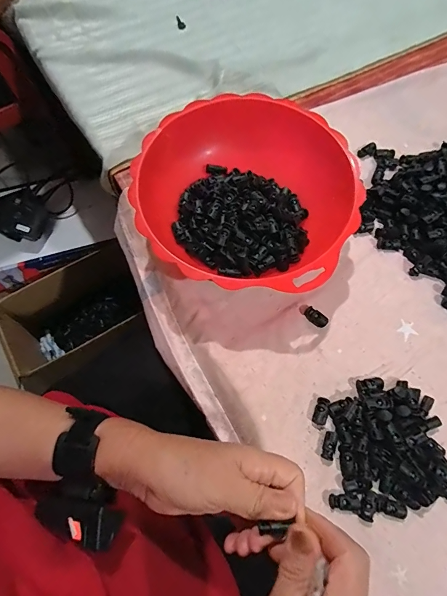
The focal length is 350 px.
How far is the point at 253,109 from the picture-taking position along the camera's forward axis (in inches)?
16.40

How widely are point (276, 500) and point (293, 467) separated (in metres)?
0.03

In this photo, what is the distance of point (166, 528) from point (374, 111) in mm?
612

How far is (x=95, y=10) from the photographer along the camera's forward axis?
0.57 metres

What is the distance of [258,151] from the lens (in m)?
0.44

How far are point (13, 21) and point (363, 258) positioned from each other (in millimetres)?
688

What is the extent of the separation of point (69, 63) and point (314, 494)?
674 millimetres

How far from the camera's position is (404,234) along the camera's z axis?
0.44 meters

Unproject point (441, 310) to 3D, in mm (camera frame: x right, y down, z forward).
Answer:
(260, 15, 422)

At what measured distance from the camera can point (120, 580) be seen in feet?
0.96

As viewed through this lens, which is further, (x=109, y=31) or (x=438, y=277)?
(x=109, y=31)

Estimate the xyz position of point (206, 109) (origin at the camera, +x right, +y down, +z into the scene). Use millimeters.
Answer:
(-20, -220, 413)

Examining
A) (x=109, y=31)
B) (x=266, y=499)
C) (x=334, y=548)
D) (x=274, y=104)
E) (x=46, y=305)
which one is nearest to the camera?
(x=334, y=548)

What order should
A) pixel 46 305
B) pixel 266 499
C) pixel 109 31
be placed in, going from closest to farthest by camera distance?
1. pixel 266 499
2. pixel 109 31
3. pixel 46 305

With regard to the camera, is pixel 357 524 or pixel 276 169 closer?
pixel 357 524

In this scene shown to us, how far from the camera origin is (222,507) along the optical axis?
25.6cm

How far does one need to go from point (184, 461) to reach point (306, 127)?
0.37 metres

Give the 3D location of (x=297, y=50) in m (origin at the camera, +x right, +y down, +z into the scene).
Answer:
(0.117, -0.395, 0.565)

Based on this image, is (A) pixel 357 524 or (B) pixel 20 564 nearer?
(B) pixel 20 564

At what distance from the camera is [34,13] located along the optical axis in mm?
572

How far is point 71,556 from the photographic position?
282 mm

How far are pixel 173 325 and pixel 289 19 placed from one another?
55.3 centimetres

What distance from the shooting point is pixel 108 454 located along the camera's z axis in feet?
0.90
